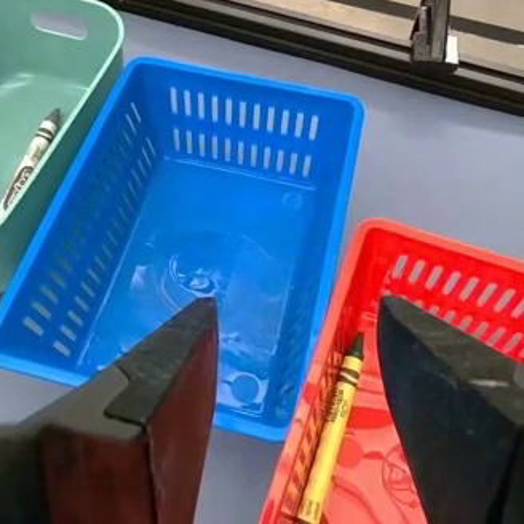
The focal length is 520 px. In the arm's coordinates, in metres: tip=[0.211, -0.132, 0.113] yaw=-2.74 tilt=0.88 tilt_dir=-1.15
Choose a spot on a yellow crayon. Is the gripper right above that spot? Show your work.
Yellow crayon: pixel (321, 475)
Where the gripper would land: (293, 397)
Gap right in the image ≈ 0.011 m
Gap up in the image ≈ -0.019 m
Image right, in the arm's axes = (cos(yaw), sin(yaw)) = (cos(-2.74), sin(-2.74)) = (-0.920, -0.391)
Image up, in the arm's axes = (-sin(yaw), cos(yaw)) = (0.391, -0.920)
Move = gap right × image right + gap up × image up = 0.011 × (-0.920, -0.391) + (-0.019) × (0.391, -0.920) = (-0.018, 0.013) m
Goal = tip + move = (0.211, -0.132) + (-0.018, 0.013) = (0.193, -0.119) m
Distance to move = √((-0.018)² + 0.013²) = 0.022 m
Lined up (within 0.02 m)? 0.022 ≥ 0.02, so no
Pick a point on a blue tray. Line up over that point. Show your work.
Blue tray: pixel (197, 211)
Where the gripper would land: (293, 397)
Gap right in the image ≈ -0.044 m
Gap up in the image ≈ 0.107 m
Image right, in the arm's axes = (cos(yaw), sin(yaw)) = (cos(-2.74), sin(-2.74)) = (-0.920, -0.391)
Image up, in the arm's axes = (-sin(yaw), cos(yaw)) = (0.391, -0.920)
Move = gap right × image right + gap up × image up = -0.044 × (-0.920, -0.391) + 0.107 × (0.391, -0.920) = (0.082, -0.081) m
Goal = tip + move = (0.211, -0.132) + (0.082, -0.081) = (0.293, -0.213) m
Distance to move = √(0.082² + (-0.081)²) = 0.115 m
Lined up to begin with (within 0.02 m)? 0.115 ≥ 0.02, so no
